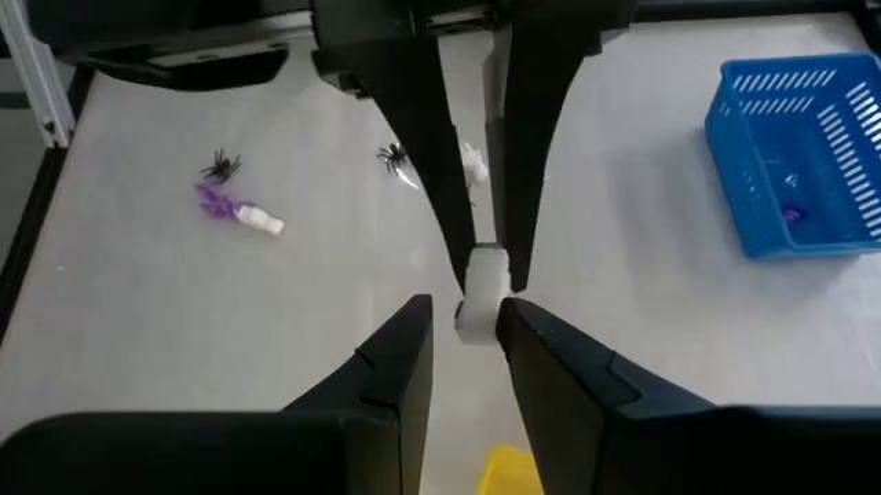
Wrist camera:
State whether the blue basket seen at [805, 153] appears left or right of the gripper. -> right
how much further does the gripper need to advance to be level with the blue basket
I need it in inches. No need to be exact. Leave out the unit. -> 11
